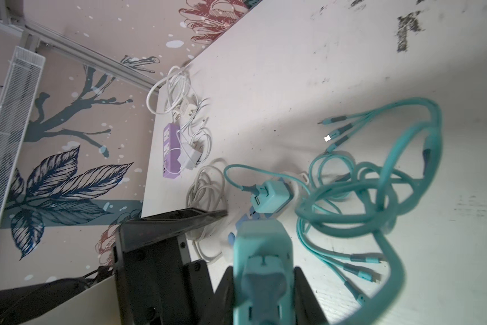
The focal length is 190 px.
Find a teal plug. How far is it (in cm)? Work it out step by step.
Location: (273, 196)
Edges: (252, 205), (288, 187)
Size in the image = sqrt((288 - 252)**2 + (205 - 187)**2) = 40 px
Real size ~ 5.4 cm
Distance = focal length * real size / size in the image = 190 * 5.4 / 40 = 25.6 cm
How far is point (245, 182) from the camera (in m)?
0.378
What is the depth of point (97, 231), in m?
0.670
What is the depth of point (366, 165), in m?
0.239
